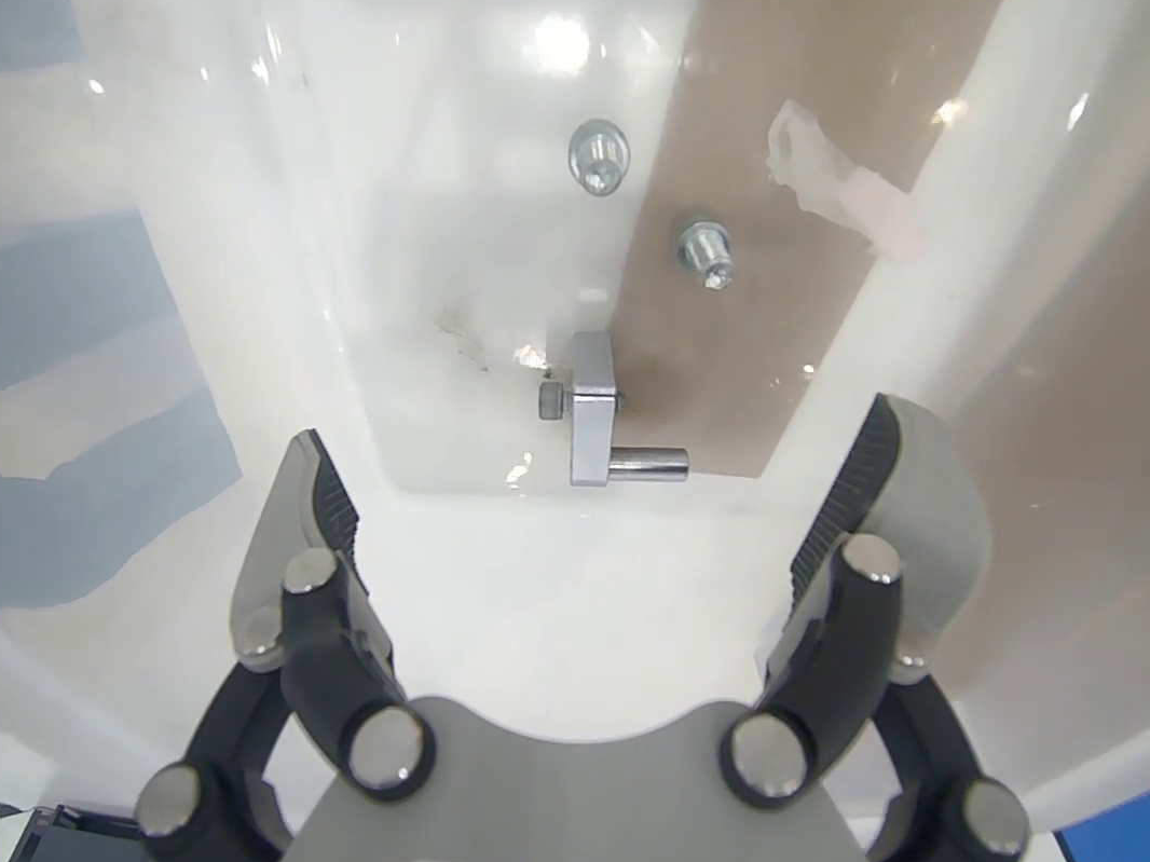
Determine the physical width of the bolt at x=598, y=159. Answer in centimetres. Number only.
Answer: 1.4
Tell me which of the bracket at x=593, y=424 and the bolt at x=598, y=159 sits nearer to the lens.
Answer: bolt
